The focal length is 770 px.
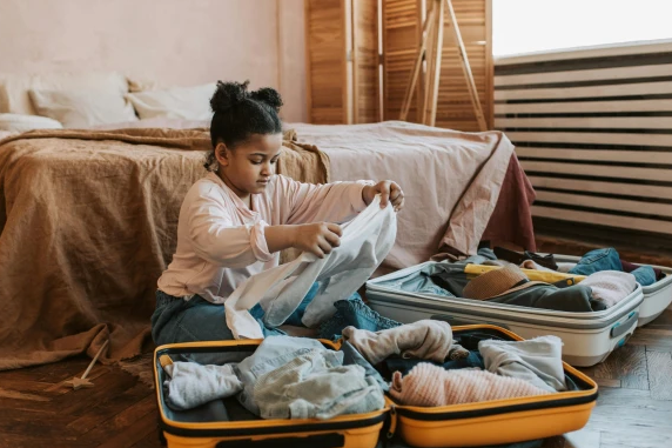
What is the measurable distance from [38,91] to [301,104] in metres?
1.79

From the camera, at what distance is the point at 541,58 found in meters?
3.90

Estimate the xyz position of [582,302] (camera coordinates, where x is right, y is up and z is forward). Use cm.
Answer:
(60, -19, 188)

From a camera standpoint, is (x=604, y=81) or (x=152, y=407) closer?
(x=152, y=407)

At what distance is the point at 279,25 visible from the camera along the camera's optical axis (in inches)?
196

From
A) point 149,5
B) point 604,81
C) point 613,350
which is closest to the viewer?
point 613,350

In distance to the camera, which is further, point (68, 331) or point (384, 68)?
point (384, 68)

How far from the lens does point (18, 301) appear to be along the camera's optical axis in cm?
205

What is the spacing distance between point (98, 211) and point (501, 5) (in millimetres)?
2987

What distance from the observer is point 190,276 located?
1.81 meters

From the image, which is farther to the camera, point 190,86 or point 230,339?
point 190,86

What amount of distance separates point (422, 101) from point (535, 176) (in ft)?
2.83

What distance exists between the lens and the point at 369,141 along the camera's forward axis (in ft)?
9.85

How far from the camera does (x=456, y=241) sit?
277 cm

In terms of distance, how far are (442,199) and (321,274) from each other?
43.0 inches

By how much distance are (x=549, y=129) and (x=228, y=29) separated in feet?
6.87

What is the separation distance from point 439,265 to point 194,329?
0.94 metres

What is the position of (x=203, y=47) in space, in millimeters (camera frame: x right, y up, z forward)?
(-804, 1073, 4655)

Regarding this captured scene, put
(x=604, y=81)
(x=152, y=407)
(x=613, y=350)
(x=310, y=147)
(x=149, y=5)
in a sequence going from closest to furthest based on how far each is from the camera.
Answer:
(x=152, y=407) → (x=613, y=350) → (x=310, y=147) → (x=604, y=81) → (x=149, y=5)

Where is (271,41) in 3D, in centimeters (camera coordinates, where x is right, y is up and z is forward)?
(-42, 118, 497)

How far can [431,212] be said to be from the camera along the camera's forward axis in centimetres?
281

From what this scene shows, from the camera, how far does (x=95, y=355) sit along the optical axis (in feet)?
6.41

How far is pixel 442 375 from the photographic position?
1.43m
